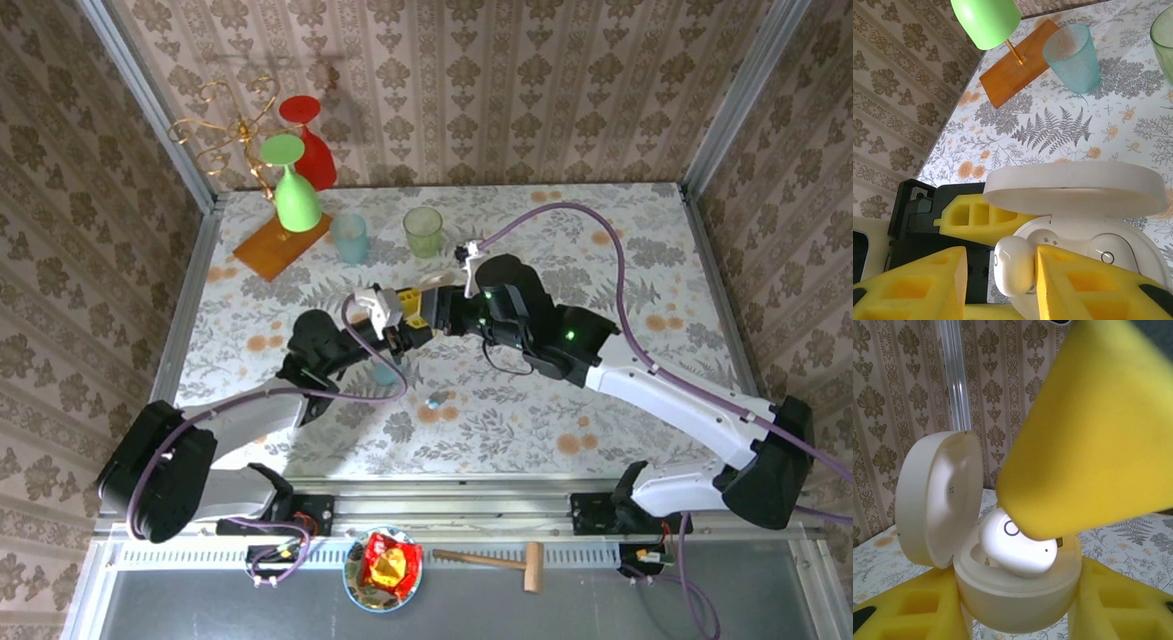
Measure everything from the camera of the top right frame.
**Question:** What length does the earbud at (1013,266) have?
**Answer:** About 2.1 cm.

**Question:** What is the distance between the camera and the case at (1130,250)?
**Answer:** About 8.7 cm.

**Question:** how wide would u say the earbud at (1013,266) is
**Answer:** About 1.4 cm.

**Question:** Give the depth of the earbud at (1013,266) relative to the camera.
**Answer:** About 9.0 cm.

